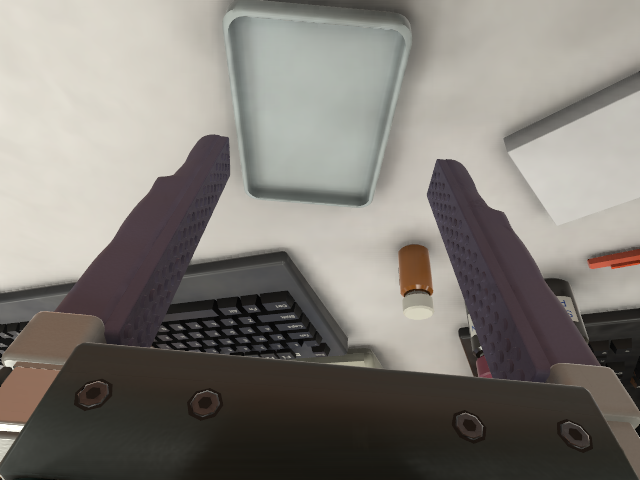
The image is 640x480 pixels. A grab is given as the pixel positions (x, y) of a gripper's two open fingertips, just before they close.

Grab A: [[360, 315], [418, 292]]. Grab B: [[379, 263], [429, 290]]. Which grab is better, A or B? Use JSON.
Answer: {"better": "B", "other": "misses"}

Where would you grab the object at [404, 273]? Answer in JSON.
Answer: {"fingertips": [[382, 275], [447, 270]]}

